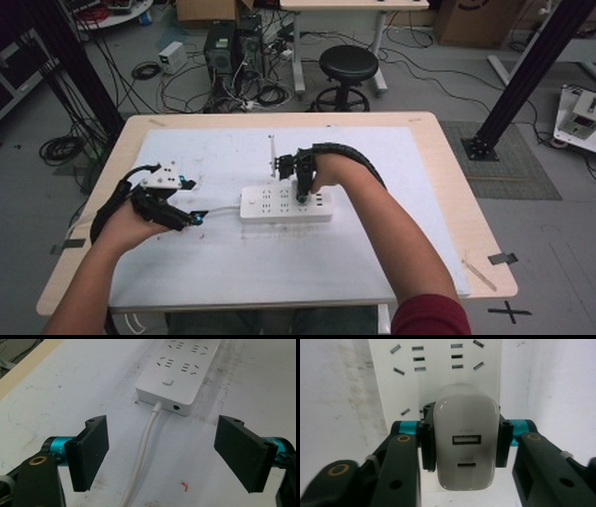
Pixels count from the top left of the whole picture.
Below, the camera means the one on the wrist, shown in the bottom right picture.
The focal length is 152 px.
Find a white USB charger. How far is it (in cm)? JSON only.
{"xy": [464, 440], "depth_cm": 8.3}
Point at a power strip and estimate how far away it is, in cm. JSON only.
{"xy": [439, 370], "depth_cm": 10.2}
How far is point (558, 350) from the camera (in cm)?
12.8
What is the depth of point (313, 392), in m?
0.132
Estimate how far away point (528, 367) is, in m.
0.131
